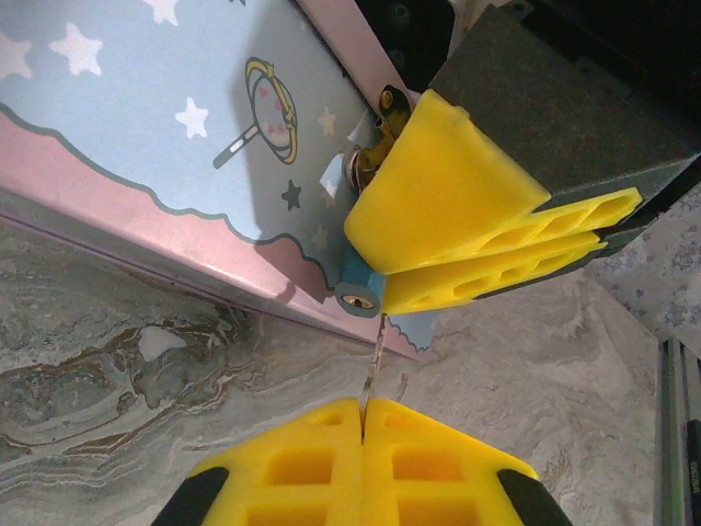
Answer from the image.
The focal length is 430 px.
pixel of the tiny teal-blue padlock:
column 357, row 294
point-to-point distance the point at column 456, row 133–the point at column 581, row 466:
0.323 metres
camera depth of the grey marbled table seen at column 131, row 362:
0.196 metres
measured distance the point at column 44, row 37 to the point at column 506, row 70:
0.085 metres
